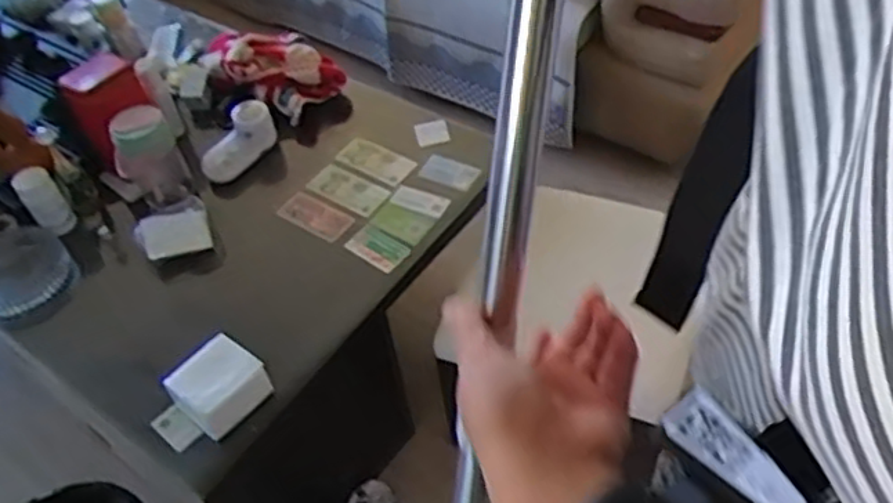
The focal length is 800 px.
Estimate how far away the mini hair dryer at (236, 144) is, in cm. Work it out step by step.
Edge pixels: (202, 172), (270, 112)
Actual size ≈ 15.0 cm
Apparent size = sqrt((270 - 202)^2 + (172 - 112)^2) = 91 px
Depth = focal length * actual size / apparent size = 800 * 15.0 / 91 = 131.9 cm
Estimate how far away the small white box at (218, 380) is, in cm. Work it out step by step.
Edge pixels: (186, 415), (254, 355)
Actual size ≈ 11.5 cm
Apparent size = sqrt((254 - 186)^2 + (415 - 355)^2) = 91 px
Depth = focal length * actual size / apparent size = 800 * 11.5 / 91 = 101.1 cm
